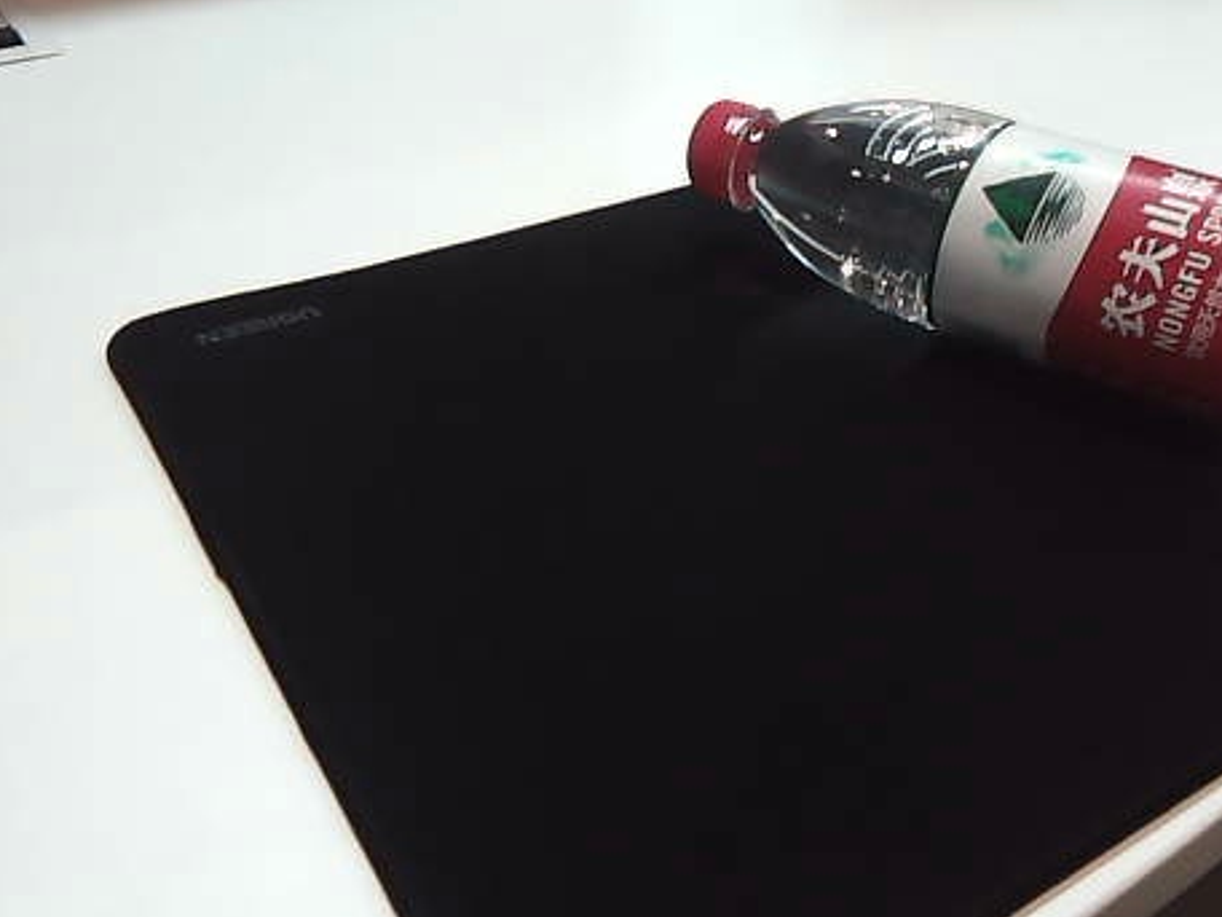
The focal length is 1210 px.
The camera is 20.2 centimeters above the work surface.
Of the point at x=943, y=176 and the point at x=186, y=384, the point at x=186, y=384 is lower.
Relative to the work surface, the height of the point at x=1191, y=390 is 2.6 centimeters.
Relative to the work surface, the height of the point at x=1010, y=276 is 4.0 centimeters.
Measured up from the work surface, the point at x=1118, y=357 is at 2.8 centimeters.
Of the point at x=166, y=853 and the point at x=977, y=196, the point at x=166, y=853 is lower.
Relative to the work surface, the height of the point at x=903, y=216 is 4.4 centimeters.
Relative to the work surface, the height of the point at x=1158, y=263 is 5.3 centimeters.
